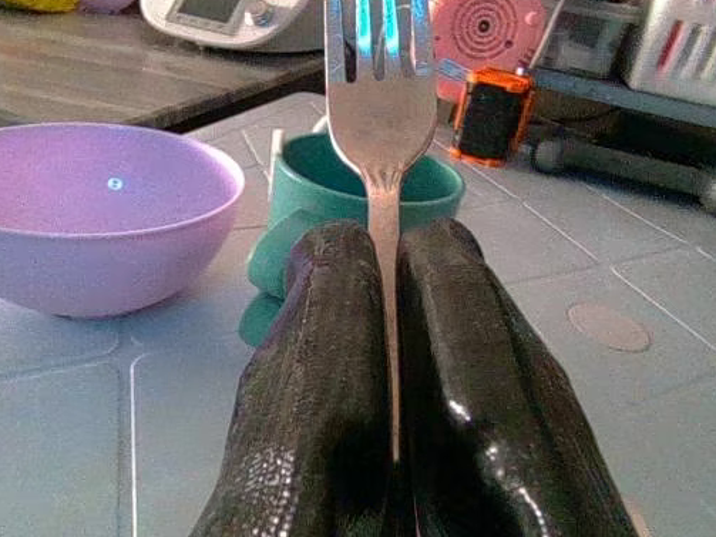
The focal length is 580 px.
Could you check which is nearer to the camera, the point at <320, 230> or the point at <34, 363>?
The point at <320, 230> is closer to the camera.
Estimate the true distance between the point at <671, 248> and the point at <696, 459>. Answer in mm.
roughly 249 millimeters
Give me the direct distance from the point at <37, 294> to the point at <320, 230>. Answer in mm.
About 188 millimeters apart.
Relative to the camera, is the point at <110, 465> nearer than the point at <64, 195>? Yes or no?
yes
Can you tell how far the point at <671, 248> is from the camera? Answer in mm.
Looks like 462 millimeters.
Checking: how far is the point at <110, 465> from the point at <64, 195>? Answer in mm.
About 160 millimeters apart.
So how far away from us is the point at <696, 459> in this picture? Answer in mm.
The point at <696, 459> sits about 257 millimeters away.
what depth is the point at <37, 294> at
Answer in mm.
Approximately 231 millimeters.
